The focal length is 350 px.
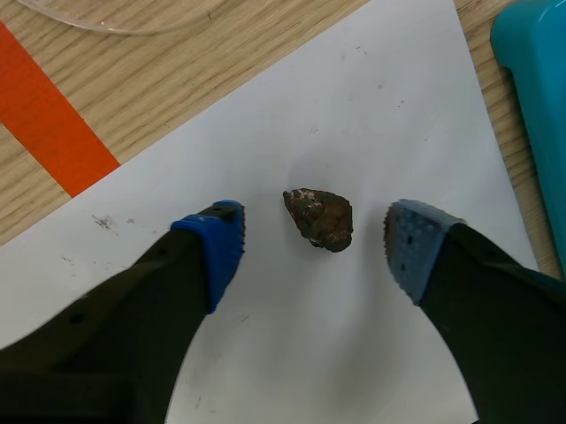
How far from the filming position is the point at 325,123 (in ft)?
0.39

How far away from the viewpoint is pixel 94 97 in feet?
0.34

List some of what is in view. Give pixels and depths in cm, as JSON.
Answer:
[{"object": "white paper", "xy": [371, 115], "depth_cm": 11.9}, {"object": "small brown mineral", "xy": [320, 218], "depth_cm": 11.3}]

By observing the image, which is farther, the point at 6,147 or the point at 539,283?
the point at 6,147

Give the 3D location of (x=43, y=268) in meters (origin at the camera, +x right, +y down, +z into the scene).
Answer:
(-0.085, 0.018, 0.121)

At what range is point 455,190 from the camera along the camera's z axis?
13.4 centimetres

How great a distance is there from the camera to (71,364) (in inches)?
2.34

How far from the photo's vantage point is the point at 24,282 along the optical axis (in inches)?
4.79

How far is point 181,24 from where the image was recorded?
0.331 ft

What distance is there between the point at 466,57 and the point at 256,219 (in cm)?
9.1

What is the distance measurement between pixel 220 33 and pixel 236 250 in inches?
2.76

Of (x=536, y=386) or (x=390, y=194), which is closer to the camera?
(x=536, y=386)

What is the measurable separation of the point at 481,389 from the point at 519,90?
9.7 centimetres

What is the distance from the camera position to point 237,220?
0.395 feet

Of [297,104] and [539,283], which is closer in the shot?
[539,283]

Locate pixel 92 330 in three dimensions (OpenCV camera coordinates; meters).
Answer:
(-0.037, 0.021, 0.065)

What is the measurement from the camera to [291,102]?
0.372 ft
